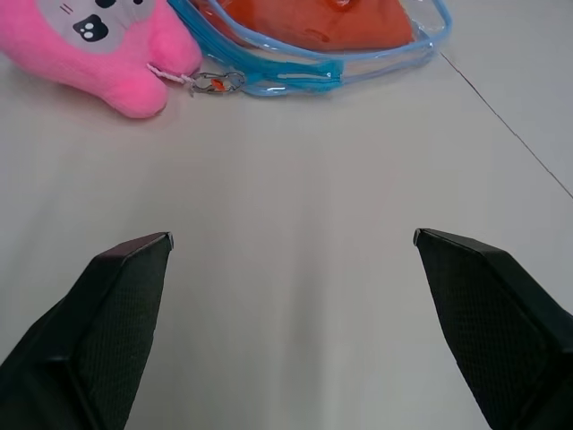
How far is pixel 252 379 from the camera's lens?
6.56 inches

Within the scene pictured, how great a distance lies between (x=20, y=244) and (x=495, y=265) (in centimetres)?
20.9

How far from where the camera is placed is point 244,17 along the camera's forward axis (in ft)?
0.833

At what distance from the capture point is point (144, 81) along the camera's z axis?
205 mm

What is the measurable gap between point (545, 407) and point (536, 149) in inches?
11.27

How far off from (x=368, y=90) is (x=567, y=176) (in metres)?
0.167

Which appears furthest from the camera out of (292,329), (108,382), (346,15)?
(346,15)

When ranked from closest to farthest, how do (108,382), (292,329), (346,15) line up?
(108,382) → (292,329) → (346,15)

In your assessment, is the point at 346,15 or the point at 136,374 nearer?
the point at 136,374

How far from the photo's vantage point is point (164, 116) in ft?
0.802

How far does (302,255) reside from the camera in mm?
204

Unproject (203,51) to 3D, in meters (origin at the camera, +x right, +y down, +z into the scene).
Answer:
(-0.053, -0.111, 0.239)

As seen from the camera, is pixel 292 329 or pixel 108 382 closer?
pixel 108 382

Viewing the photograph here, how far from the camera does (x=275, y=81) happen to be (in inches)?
9.47

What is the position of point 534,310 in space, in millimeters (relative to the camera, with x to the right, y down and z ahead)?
(44, 17, 61)

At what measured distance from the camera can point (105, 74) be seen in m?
0.192

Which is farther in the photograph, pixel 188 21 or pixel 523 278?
pixel 188 21

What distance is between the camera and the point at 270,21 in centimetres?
26.2

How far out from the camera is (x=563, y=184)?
0.862 feet

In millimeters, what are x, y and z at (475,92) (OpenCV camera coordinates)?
(170, -106, 303)

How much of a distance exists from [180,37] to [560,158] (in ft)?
0.979

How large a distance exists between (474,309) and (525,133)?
279 mm

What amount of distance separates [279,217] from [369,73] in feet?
0.518
